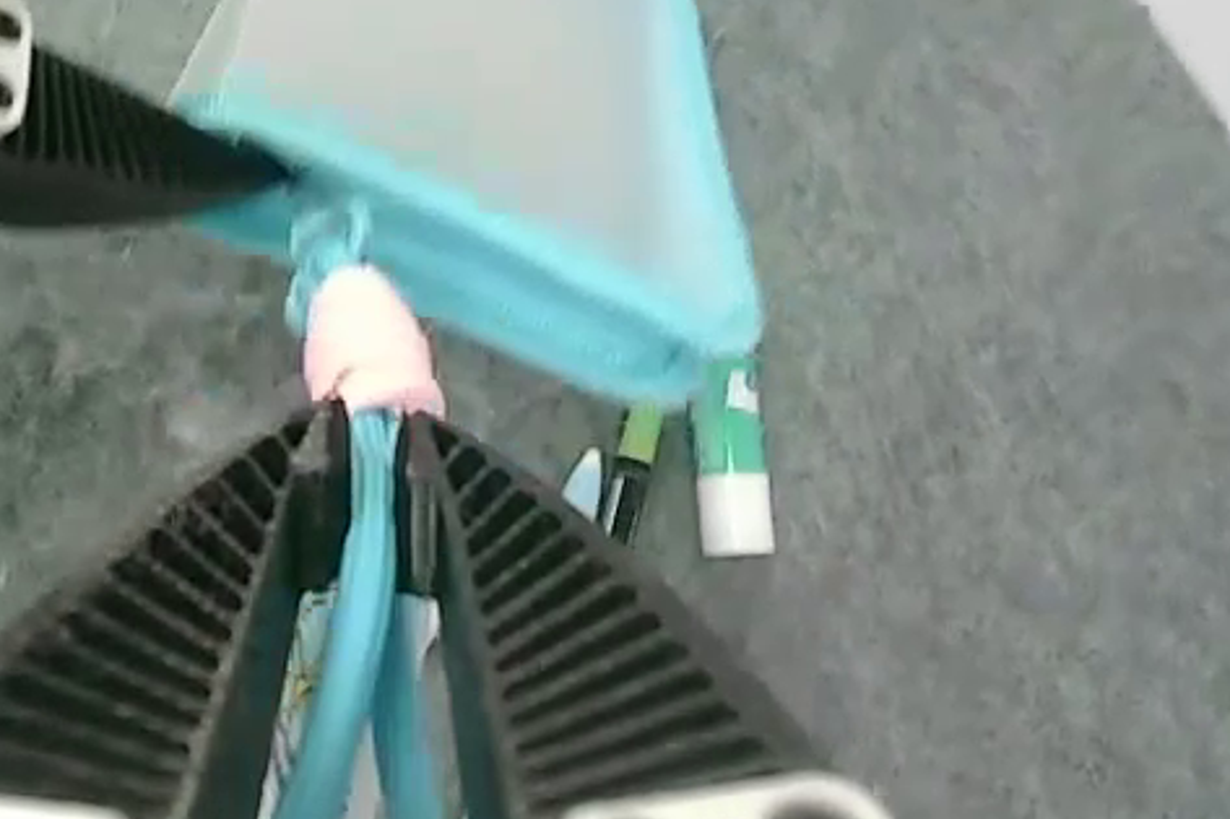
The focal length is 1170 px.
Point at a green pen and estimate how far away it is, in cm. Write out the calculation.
Position in the image: (734, 490)
Endpoints: (697, 460), (762, 455)
Apparent size = √((762 - 697)² + (460 - 455)²) = 65 px
Real size ≈ 1.8 cm
Distance from the camera = focal length × real size / apparent size = 1170 × 1.8 / 65 = 32.4 cm
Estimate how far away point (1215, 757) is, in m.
0.367
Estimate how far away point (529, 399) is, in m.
0.332
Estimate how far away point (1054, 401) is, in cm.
38.6
